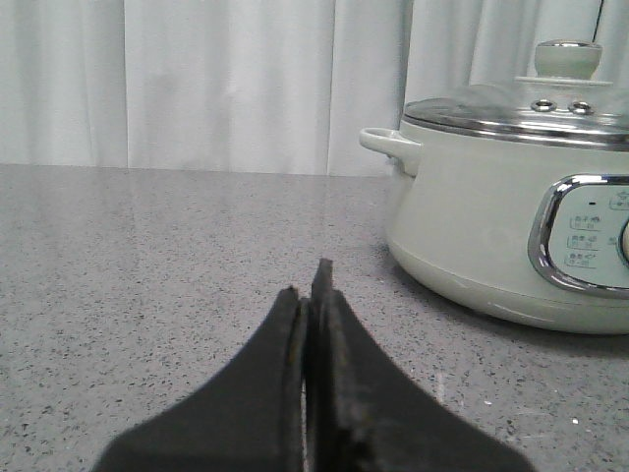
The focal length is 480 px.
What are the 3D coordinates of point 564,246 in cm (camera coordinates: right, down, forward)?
(14.7, 1.9, 28.6)

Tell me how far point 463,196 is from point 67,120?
25.61 inches

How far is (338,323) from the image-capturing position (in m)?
0.103

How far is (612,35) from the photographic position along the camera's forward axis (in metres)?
0.753

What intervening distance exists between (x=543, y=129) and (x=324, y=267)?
0.207 metres

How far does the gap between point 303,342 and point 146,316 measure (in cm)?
25.5

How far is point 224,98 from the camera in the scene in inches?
29.55

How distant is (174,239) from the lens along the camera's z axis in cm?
47.8

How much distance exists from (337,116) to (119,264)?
17.62 inches

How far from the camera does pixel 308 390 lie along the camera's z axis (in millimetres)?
110

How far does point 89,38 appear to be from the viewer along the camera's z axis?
700 millimetres

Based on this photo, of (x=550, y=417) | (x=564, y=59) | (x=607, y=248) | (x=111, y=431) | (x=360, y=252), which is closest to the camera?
(x=111, y=431)

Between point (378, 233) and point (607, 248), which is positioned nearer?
point (607, 248)

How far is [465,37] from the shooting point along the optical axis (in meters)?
0.745

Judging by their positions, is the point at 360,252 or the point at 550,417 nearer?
the point at 550,417

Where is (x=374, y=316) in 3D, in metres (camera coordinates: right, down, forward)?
(0.042, 0.073, 0.344)

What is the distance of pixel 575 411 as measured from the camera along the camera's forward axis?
0.838 ft

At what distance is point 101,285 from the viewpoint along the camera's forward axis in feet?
1.232

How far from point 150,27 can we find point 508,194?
59.6cm

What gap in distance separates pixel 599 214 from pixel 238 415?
0.276m

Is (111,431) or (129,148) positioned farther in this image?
(129,148)

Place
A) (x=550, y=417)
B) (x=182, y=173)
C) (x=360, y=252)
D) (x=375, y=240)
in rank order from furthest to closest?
1. (x=182, y=173)
2. (x=375, y=240)
3. (x=360, y=252)
4. (x=550, y=417)

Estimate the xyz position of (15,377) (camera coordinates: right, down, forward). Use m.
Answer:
(-0.164, 0.089, 0.266)
